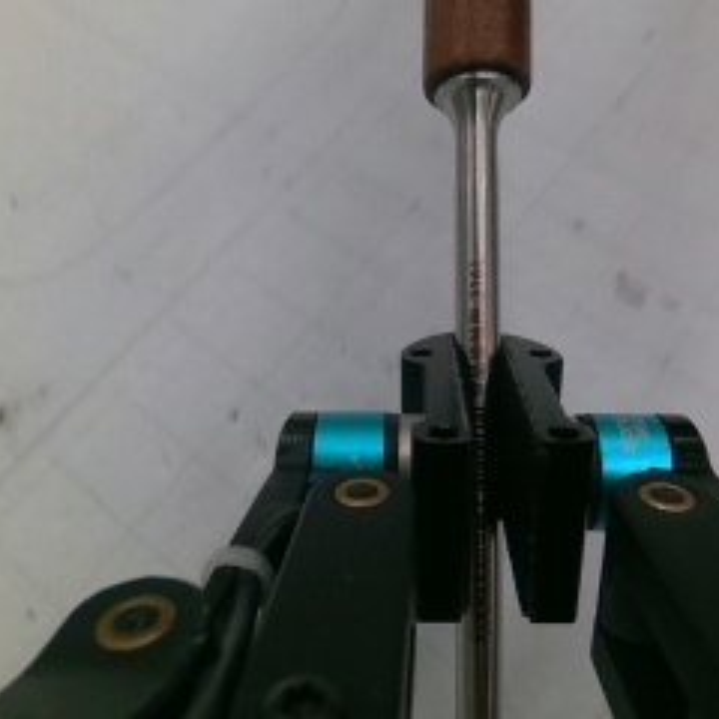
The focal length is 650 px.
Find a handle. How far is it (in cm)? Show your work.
Pixel: (474, 46)
Endpoints: (423, 55), (528, 55)
Size in the image = 528 − 423 = 105 px
Physical size ≈ 1.5 cm
Distance = focal length × physical size ÷ size in the image = 650 × 1.5 ÷ 105 = 9.3 cm
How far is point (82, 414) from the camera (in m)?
0.14
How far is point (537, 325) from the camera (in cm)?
14.9
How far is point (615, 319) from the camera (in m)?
0.15
